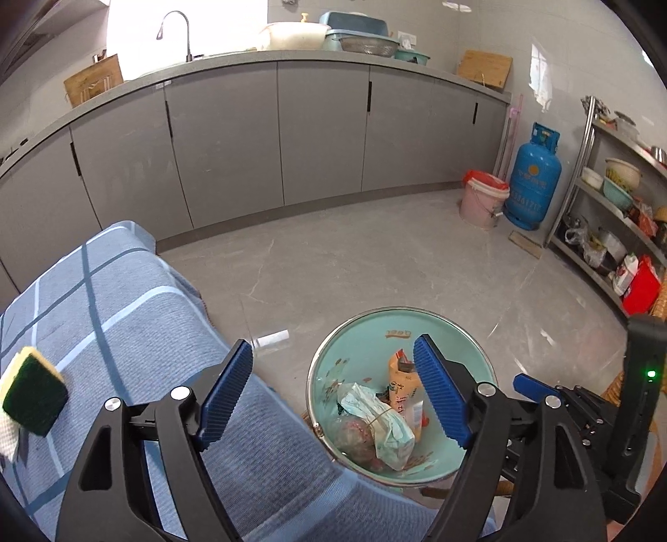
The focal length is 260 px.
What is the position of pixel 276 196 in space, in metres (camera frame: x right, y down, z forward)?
(-0.240, -0.343, 1.085)

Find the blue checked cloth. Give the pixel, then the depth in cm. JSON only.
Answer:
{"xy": [124, 299], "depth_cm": 18.1}

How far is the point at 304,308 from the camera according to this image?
0.821 m

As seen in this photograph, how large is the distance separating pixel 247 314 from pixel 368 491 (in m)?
0.748

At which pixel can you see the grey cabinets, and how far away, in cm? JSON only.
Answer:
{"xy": [291, 137], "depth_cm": 93.7}

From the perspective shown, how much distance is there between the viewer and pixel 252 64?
0.666 meters

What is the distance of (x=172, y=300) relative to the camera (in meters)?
0.188

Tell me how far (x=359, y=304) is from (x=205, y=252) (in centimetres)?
68.7

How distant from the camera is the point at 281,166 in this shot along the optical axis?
1003 millimetres

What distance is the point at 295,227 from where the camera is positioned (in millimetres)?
1150

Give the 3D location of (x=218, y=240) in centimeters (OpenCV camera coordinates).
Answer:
(-50.2, -15.0, 107.4)

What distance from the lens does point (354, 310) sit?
2.698ft

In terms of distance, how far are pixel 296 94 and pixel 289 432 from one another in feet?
3.450

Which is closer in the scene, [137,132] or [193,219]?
[137,132]

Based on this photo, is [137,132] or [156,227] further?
[156,227]

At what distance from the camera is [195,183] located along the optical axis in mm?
879

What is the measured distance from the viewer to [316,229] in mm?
1144

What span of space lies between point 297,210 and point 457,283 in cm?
78.3

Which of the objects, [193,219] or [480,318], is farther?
[193,219]
